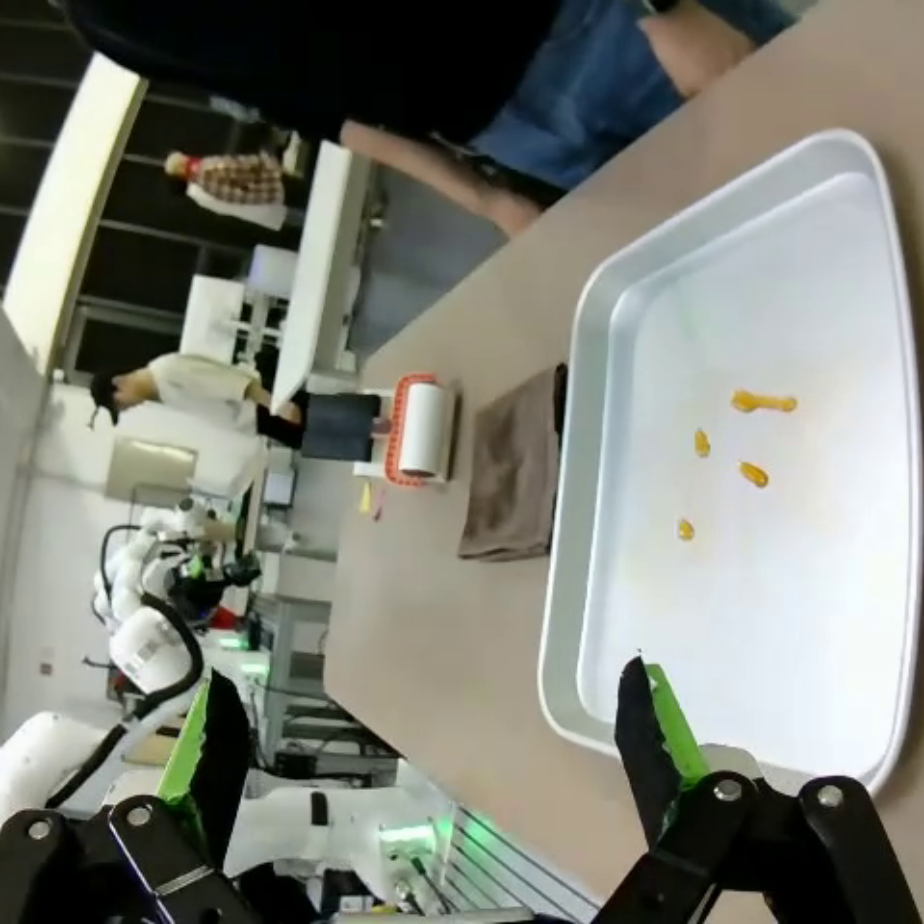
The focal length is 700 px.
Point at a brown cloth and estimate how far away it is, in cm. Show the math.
Pixel: (514, 457)
Endpoints: (503, 561), (525, 383)
Size in pixels = sqrt((525 - 503)^2 + (561 - 383)^2) = 179 px
Physical size ≈ 16.8 cm
Depth = focal length * physical size / size in pixels = 700 * 16.8 / 179 = 65.7 cm
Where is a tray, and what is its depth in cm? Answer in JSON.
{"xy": [780, 616], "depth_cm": 33.4}
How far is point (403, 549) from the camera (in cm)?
91.3
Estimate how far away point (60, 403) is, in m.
5.541
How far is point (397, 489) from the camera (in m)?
0.975
